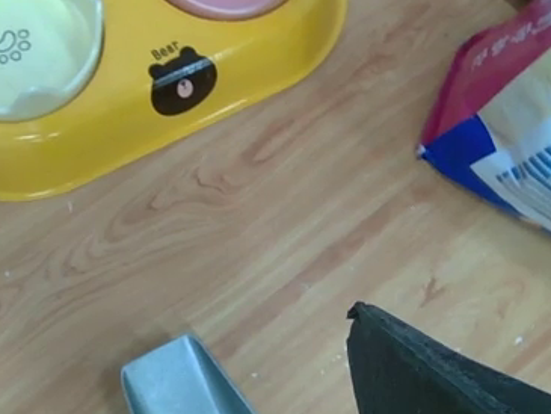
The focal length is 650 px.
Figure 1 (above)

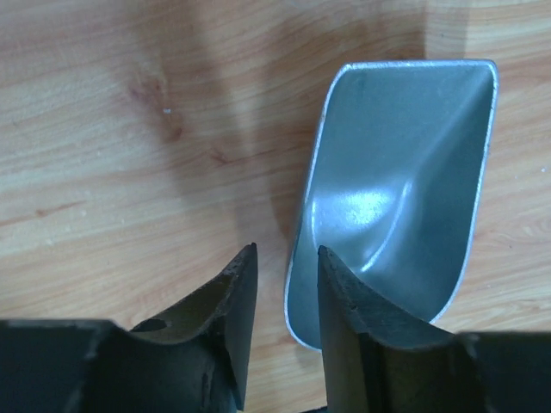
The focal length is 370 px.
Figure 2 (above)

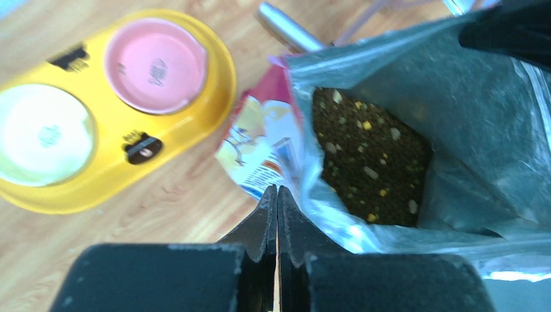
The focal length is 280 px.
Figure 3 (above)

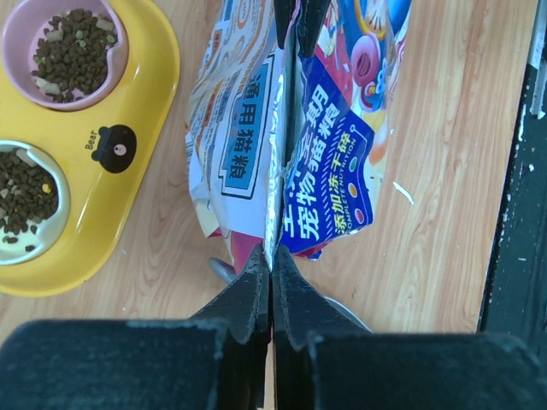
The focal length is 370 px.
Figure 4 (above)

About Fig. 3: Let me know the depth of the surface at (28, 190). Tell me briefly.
35.6 centimeters.

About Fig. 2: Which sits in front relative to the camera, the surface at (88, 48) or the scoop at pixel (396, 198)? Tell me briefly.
Looks like the surface at (88, 48).

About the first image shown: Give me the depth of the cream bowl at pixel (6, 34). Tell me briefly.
45.1 centimeters or so.

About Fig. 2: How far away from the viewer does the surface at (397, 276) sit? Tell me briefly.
It's about 18.7 centimeters away.

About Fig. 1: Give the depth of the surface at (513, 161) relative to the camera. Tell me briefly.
I'd estimate 44.9 centimeters.

